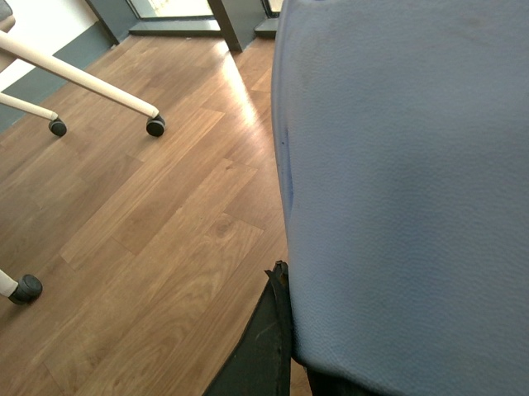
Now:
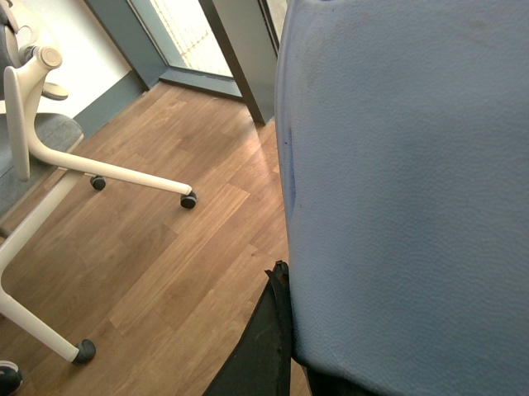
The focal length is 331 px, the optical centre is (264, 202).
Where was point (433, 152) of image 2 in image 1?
moved
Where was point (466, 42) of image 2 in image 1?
moved
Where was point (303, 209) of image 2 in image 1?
moved
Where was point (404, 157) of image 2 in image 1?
moved
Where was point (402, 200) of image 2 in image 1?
moved
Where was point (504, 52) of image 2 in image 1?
moved
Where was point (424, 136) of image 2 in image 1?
moved
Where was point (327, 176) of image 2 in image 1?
moved
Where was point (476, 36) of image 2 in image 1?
moved
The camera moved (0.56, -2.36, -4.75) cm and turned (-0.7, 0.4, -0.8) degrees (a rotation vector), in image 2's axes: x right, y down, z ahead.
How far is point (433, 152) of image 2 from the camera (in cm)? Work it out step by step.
Same point in image 1: it moved, so can't triangulate
Estimated depth: about 6.3 cm
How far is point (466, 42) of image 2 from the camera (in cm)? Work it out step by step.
Same point in image 1: it moved, so can't triangulate
Estimated depth: about 6.3 cm
